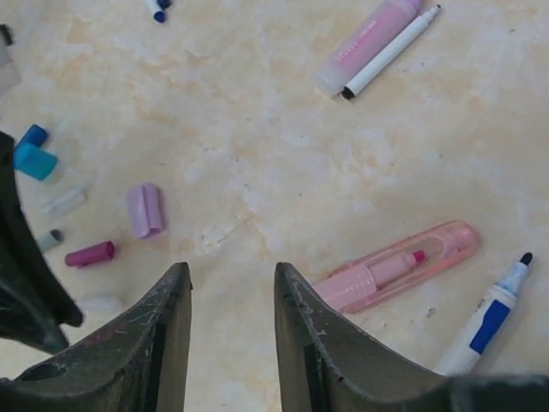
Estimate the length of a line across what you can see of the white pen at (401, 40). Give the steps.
Actual span ≈ 8.8 cm
Edge pixels: (343, 97), (440, 4)
Span in pixels = √((440 − 343)² + (97 − 4)²) = 134 px
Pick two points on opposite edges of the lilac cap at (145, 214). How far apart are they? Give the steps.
Actual span ≈ 4.0 cm
Edge pixels: (140, 184), (149, 236)
Span in pixels = √((149 − 140)² + (236 − 184)²) = 53 px
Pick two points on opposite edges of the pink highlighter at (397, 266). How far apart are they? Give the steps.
Actual span ≈ 2.5 cm
Edge pixels: (389, 246), (406, 288)
Span in pixels = √((406 − 389)² + (288 − 246)²) = 45 px
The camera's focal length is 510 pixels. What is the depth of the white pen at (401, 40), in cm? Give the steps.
Depth = focal length × actual span / span in pixels = 510 × 8.8 / 134 = 33.5 cm
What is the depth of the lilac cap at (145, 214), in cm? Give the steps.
Depth = focal length × actual span / span in pixels = 510 × 4.0 / 53 = 38.5 cm
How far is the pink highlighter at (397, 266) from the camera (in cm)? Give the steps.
Depth = focal length × actual span / span in pixels = 510 × 2.5 / 45 = 28.3 cm
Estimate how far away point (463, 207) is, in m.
0.290
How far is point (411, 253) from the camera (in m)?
0.284
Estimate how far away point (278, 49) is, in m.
0.378
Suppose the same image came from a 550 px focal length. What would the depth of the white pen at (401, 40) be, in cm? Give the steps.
Depth = focal length × actual span / span in pixels = 550 × 8.8 / 134 = 36.1 cm
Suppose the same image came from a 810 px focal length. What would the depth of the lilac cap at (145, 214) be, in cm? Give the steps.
Depth = focal length × actual span / span in pixels = 810 × 4.0 / 53 = 61.1 cm
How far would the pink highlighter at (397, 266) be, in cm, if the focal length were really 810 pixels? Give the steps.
Depth = focal length × actual span / span in pixels = 810 × 2.5 / 45 = 45.0 cm
